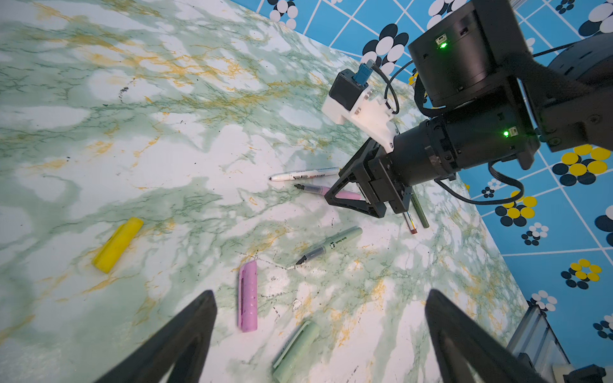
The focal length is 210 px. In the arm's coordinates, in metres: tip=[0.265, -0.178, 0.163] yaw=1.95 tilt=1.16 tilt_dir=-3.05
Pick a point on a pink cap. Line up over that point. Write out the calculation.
Pink cap: pixel (247, 295)
Spot straight below the gripper: (228, 320)
Offset right in the picture ≈ 0.012 m
Offset up in the picture ≈ 0.019 m
Picture right, in the arm's axes = (cos(yaw), sin(yaw)) = (cos(1.95), sin(1.95)) = (-0.370, 0.929)
Picture up, in the arm's axes = (-sin(yaw), cos(yaw)) = (-0.929, -0.370)
Move = offset right * picture right + offset up * picture up = 0.012 * (-0.370, 0.929) + 0.019 * (-0.929, -0.370) = (-0.022, 0.004) m
Target = tip + move = (0.265, -0.178) + (-0.022, 0.004) = (0.243, -0.174) m
Distance to move = sqrt((-0.022)^2 + 0.004^2) = 0.022 m
Lined up to begin with (within 0.02 m)? 0.022 >= 0.02, so no
